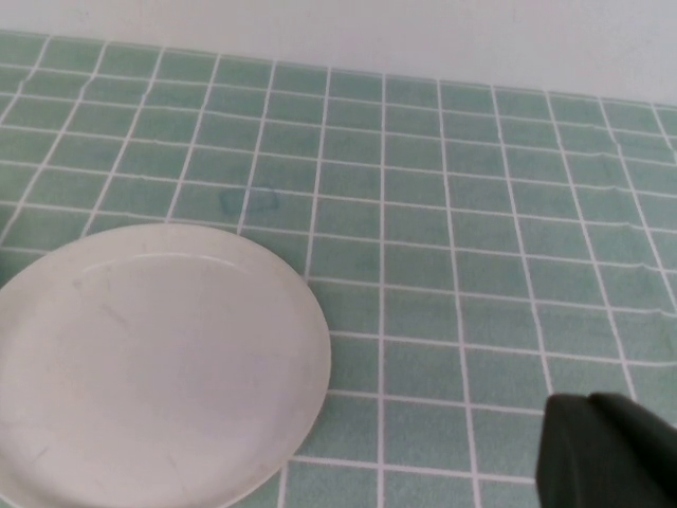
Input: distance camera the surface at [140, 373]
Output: That's 0.358 meters.
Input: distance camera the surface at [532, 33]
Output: That's 0.558 meters.
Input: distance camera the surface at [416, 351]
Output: That's 0.387 meters.
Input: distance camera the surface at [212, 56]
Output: That's 0.581 meters.
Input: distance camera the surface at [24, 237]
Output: That's 0.419 meters.
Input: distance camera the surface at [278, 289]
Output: That's 0.403 meters.
